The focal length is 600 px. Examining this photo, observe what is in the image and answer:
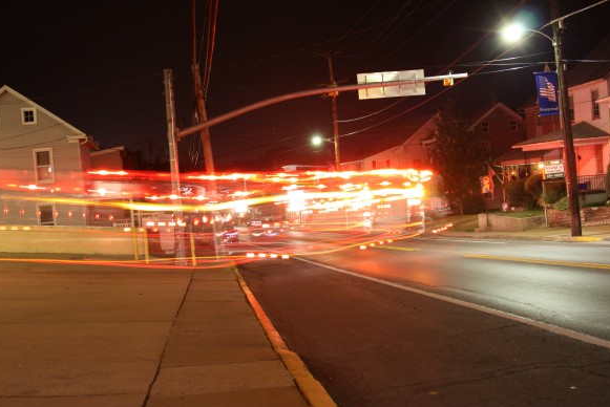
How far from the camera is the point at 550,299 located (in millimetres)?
10247

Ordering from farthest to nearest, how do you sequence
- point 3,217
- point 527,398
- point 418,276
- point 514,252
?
point 3,217 > point 514,252 > point 418,276 > point 527,398

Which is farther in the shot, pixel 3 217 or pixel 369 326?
pixel 3 217

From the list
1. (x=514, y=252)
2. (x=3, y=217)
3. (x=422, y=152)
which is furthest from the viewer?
(x=422, y=152)

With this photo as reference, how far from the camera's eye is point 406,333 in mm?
8879

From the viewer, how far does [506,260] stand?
54.9 ft

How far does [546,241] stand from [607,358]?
713 inches

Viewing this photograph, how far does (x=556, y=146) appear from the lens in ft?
111

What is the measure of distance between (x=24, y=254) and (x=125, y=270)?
257 inches

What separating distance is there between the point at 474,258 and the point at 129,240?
1476cm

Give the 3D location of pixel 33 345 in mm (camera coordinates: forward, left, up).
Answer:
(7415, 3345, -1750)

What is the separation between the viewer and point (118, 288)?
13.7 meters

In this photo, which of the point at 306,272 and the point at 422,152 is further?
the point at 422,152

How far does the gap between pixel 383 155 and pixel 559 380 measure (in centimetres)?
5877

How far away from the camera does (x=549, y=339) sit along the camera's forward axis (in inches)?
300

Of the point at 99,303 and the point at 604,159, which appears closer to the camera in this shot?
the point at 99,303

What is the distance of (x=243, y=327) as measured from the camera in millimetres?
9640

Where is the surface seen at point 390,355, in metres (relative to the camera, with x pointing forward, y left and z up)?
(7.68, -1.09, -1.95)

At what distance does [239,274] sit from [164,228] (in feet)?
50.4

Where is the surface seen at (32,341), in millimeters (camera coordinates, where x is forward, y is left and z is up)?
(7643, 3461, -1750)

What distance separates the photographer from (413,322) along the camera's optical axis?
961cm

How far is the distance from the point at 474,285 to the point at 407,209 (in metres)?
37.8

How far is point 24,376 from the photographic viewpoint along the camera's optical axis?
6.06 meters
